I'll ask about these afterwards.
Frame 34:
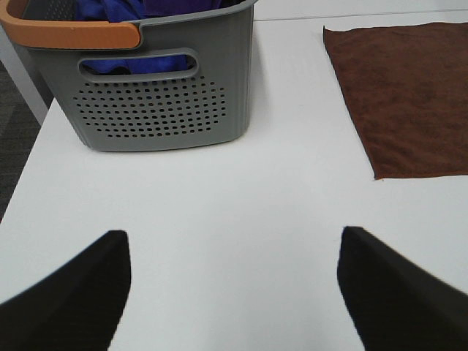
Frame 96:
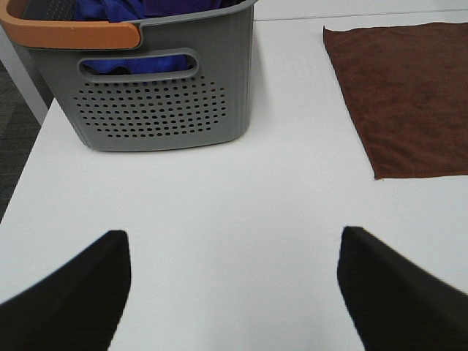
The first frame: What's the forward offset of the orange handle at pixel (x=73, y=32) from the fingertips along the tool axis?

About 245mm.

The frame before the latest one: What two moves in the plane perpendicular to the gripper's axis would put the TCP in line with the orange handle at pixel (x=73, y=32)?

138mm to the left, 62mm up.

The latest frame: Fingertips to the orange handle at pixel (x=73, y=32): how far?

About 288mm.

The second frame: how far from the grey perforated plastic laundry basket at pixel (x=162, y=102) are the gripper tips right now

About 313mm.

